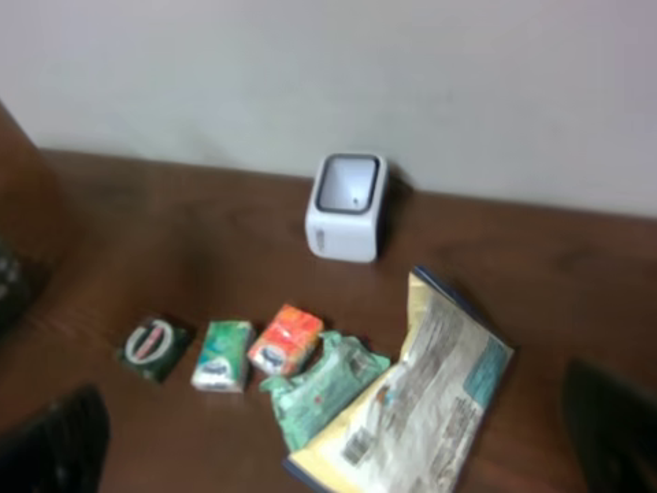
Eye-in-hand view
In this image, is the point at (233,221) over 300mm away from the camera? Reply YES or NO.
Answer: YES
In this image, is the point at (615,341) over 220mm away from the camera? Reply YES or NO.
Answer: YES
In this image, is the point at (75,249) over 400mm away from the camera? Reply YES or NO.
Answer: YES
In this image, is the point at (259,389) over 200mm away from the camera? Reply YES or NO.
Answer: YES
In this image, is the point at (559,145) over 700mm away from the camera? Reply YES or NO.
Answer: NO
